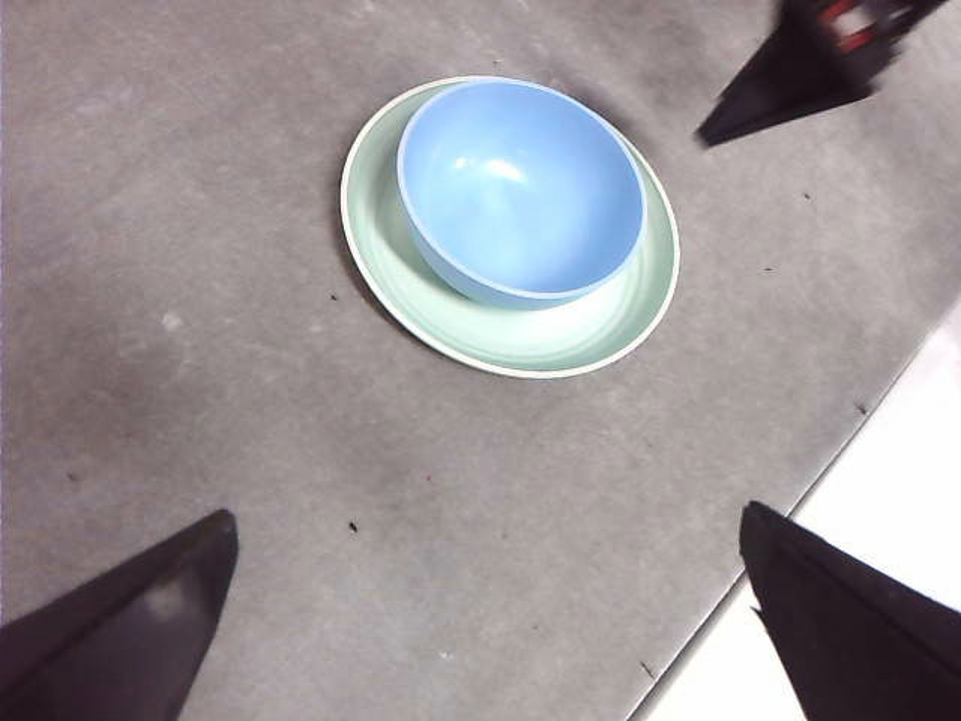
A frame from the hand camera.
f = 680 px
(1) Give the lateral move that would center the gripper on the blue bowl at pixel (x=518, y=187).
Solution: Looks like 15 millimetres right.
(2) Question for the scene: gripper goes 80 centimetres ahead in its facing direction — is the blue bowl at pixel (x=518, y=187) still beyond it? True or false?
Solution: False.
